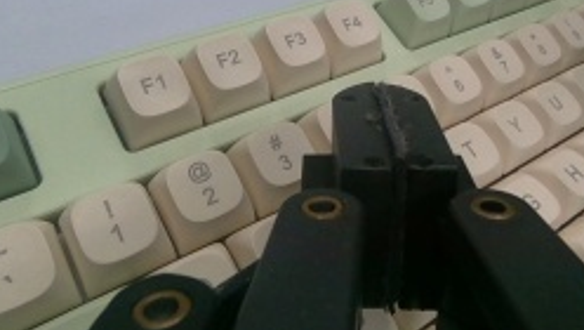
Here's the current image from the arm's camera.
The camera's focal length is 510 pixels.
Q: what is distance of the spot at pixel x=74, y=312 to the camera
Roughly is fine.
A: around 10 cm
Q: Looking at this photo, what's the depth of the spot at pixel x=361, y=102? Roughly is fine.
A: around 9 cm
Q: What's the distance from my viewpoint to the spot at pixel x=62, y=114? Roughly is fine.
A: around 12 cm
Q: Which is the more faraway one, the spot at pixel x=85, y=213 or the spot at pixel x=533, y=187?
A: the spot at pixel x=533, y=187
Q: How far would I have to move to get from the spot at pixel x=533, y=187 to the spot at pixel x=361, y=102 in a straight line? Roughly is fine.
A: around 6 cm
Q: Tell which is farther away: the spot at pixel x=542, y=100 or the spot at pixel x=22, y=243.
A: the spot at pixel x=542, y=100
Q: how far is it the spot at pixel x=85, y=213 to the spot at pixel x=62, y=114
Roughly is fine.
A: around 3 cm
